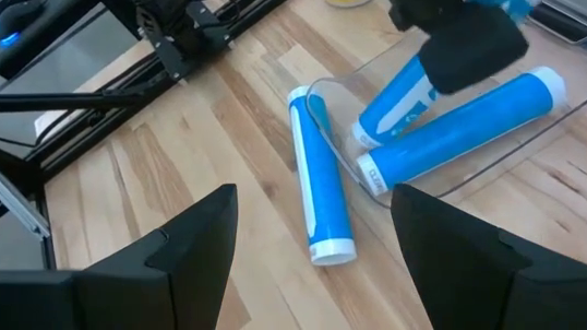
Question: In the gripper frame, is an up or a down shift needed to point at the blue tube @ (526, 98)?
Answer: Down.

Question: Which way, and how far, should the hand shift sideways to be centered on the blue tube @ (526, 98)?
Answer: 0.236 m to the right.

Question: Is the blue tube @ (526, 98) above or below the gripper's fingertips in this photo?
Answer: Above.

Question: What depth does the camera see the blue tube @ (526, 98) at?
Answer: 0.356 m.

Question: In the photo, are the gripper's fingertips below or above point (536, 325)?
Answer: Above.

